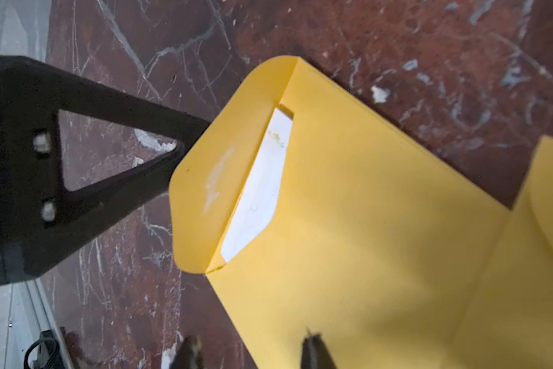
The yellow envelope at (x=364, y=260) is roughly 10.4 centimetres across.
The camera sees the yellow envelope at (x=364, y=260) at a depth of 12.4 centimetres.
